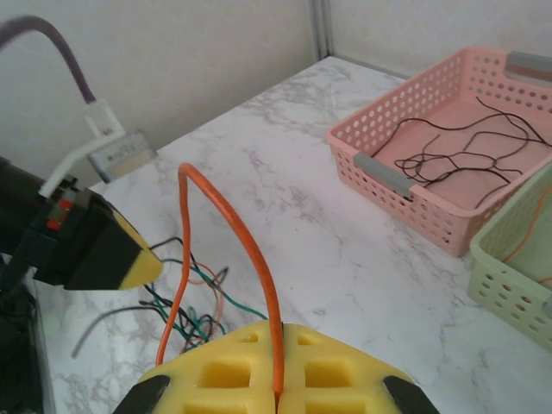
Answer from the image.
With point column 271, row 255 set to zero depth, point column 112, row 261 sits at -17.6 cm.
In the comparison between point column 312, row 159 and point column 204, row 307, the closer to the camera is point column 204, row 307.
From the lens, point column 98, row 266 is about 24.3 cm away.
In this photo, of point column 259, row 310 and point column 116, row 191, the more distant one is point column 116, row 191.
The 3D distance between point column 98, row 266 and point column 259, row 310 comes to 18.5 cm.
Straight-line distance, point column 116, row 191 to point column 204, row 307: 31.5 cm.
